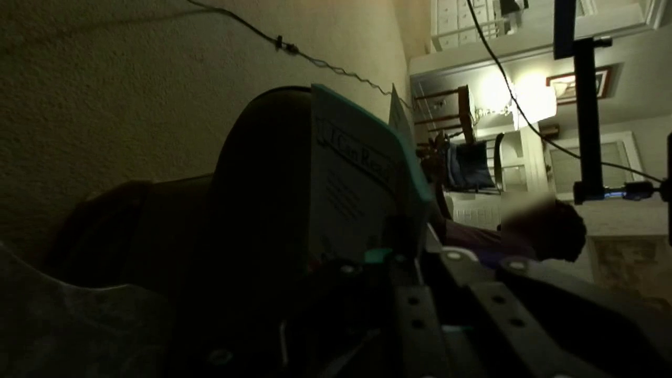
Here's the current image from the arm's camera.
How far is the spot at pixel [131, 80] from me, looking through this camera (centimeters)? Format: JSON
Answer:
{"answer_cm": 101.0}
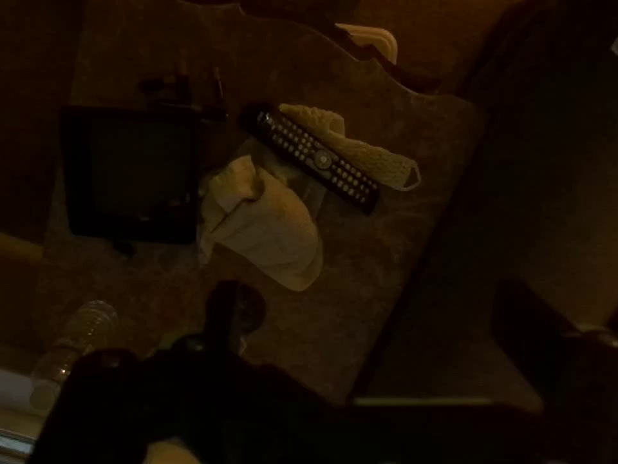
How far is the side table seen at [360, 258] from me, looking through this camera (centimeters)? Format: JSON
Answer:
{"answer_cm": 70.8}
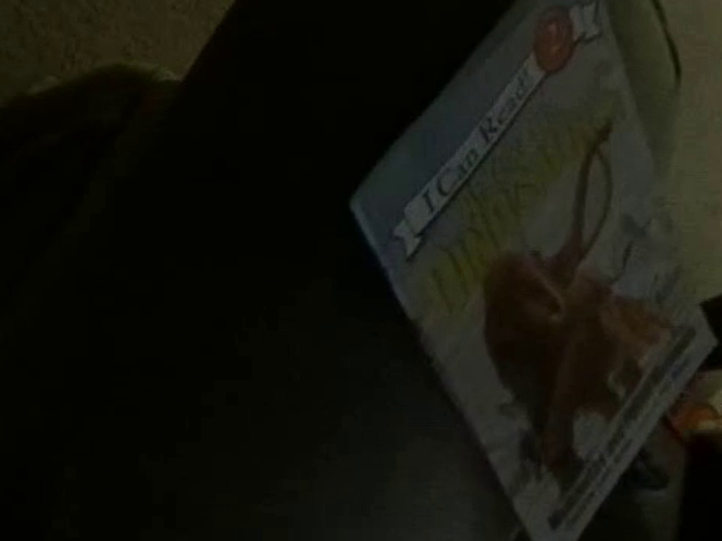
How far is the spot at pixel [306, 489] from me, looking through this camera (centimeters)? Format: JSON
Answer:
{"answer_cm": 44.5}
